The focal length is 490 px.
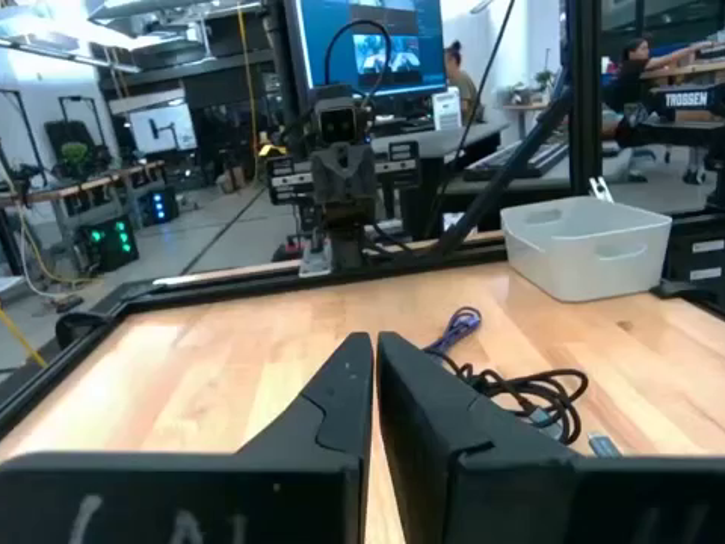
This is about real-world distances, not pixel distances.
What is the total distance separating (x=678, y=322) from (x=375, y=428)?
0.334m

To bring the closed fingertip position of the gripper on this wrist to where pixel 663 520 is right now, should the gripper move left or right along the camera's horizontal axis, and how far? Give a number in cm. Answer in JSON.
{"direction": "right", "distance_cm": 2.1}

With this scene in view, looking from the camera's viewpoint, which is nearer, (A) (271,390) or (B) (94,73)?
(A) (271,390)

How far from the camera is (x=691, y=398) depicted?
0.395m

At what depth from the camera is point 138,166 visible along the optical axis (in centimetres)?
505.6

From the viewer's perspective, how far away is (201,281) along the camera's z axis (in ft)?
2.727

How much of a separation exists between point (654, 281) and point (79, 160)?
200.13 inches

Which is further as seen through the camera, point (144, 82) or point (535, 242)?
point (144, 82)

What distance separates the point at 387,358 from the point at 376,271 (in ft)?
2.207

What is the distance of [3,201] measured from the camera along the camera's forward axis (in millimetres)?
3737

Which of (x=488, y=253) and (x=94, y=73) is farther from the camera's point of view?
(x=94, y=73)

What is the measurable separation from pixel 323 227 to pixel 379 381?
2.178ft

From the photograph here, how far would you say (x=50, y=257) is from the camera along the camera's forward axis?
409.8 cm

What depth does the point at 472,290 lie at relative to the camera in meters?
0.667

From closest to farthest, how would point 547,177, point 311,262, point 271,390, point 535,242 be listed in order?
point 271,390 < point 535,242 < point 311,262 < point 547,177

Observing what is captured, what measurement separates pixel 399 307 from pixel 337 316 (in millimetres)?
82

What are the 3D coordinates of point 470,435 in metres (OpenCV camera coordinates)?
(0.014, 0.021, 0.064)

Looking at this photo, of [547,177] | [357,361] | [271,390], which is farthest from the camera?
[547,177]

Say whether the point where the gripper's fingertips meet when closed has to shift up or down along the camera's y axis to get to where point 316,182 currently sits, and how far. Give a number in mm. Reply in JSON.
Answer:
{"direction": "up", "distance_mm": 125}

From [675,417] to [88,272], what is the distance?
4.704m

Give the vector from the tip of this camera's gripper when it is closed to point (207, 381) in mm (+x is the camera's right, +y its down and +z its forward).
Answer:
(-171, 99, 412)

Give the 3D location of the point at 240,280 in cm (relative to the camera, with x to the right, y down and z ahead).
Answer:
(-20.5, 1.4, 81.1)

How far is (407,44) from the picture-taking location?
1.382 metres

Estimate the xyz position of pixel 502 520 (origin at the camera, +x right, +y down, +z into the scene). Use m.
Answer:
(0.014, 0.024, 0.049)

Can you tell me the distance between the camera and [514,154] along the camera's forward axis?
2.452 ft

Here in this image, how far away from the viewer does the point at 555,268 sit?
58.5cm

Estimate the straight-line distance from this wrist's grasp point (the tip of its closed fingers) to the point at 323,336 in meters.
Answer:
0.491
